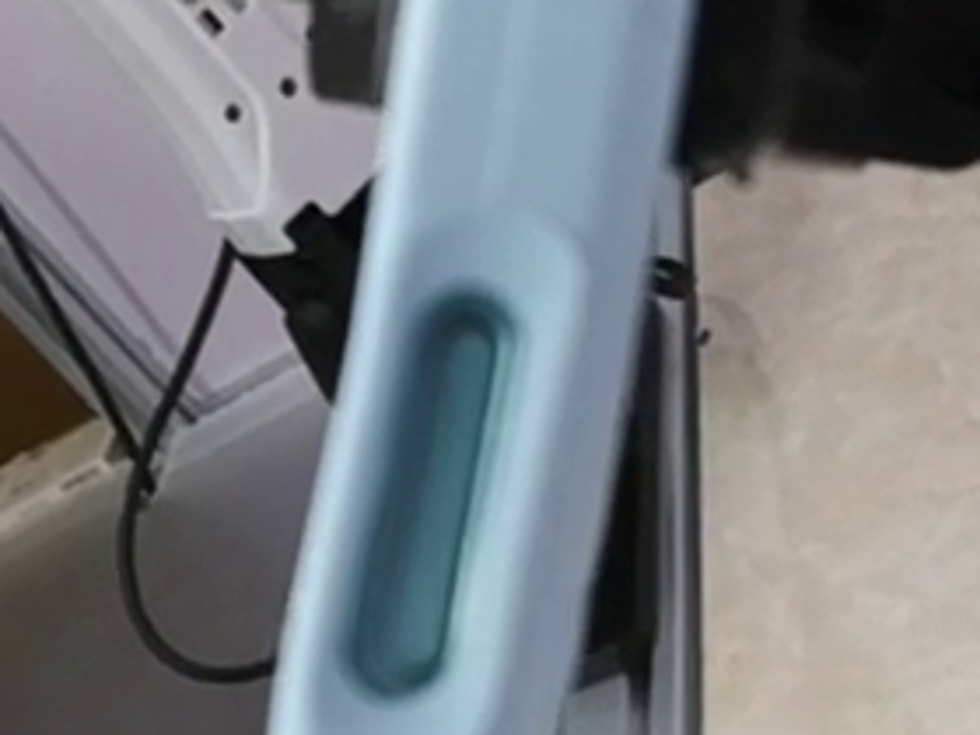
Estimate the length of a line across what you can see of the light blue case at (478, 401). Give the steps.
Physical size ≈ 1.2 cm
Edges: (345, 378), (618, 426)
Size in pixels = √((618 - 345)² + (426 - 378)²) = 277 px
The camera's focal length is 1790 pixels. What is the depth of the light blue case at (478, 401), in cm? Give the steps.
Depth = focal length × physical size / size in pixels = 1790 × 1.2 / 277 = 7.8 cm
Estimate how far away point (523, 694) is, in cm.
8.0
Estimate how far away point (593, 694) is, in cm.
53.1
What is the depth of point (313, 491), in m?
0.751
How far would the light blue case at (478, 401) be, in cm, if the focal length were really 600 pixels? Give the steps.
Depth = focal length × physical size / size in pixels = 600 × 1.2 / 277 = 2.6 cm
